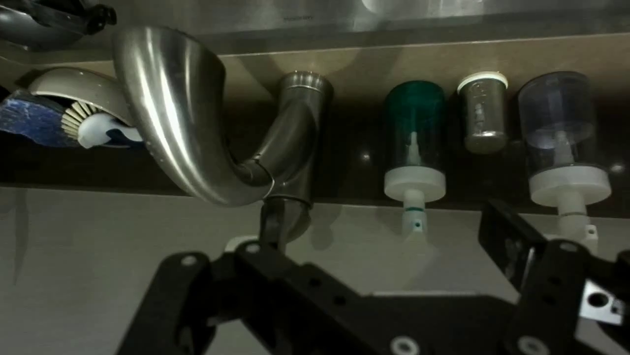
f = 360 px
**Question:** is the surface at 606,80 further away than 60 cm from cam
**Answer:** nope

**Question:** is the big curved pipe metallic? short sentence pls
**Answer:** Yes, the curved pipe has a shiny metal finish.

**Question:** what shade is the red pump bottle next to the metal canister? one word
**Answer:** Green

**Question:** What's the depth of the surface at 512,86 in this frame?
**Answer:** about 36.6 cm

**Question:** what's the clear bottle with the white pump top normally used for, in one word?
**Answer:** Dispensing

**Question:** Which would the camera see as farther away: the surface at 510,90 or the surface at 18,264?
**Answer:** the surface at 18,264

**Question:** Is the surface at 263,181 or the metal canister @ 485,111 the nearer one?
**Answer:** the surface at 263,181

